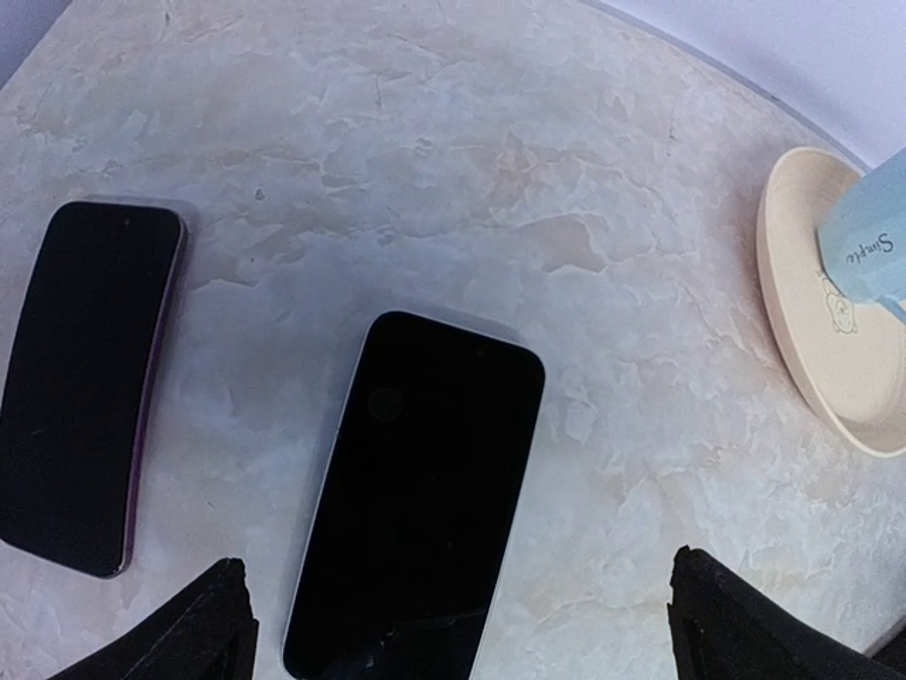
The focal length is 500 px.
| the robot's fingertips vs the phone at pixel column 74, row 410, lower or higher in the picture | lower |
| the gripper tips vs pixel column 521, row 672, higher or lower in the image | higher |
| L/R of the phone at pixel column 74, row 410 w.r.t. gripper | left |
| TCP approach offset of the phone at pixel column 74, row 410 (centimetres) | 6.2 |
